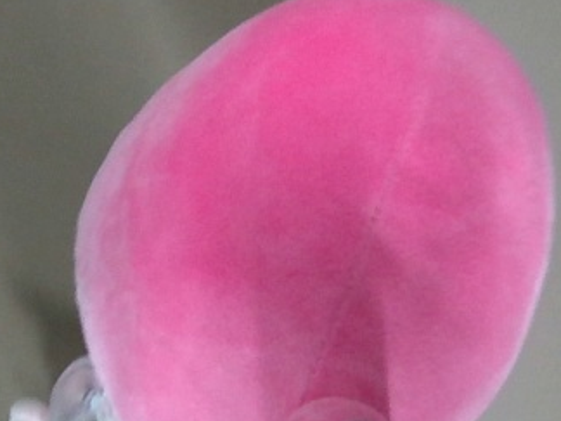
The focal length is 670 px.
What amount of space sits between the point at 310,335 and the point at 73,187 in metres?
0.352

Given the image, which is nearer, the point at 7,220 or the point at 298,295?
the point at 298,295

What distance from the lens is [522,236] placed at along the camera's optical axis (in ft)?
0.505

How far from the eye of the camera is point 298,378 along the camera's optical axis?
143 millimetres

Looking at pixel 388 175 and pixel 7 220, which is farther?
pixel 7 220

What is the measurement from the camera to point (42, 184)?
468 millimetres

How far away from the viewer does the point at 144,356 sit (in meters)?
0.152

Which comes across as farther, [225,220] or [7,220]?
[7,220]

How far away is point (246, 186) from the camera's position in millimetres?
153

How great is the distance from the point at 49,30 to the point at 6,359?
0.944 ft

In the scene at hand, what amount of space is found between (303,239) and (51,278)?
40.3 cm

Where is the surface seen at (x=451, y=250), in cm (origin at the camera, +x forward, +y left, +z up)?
(15.2, -3.9, -0.9)

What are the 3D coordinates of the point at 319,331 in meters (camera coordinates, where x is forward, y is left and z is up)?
(0.146, -0.009, -0.027)

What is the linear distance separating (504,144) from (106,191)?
9.4cm

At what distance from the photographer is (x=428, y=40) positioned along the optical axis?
0.552ft

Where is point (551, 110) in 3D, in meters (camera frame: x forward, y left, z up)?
(0.388, -0.160, 0.060)

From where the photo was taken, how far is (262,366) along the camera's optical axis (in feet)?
0.473

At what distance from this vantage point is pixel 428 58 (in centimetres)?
16.6

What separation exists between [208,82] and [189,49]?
0.249 m

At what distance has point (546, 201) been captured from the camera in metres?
0.160

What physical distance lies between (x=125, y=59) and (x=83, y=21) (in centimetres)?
2.8
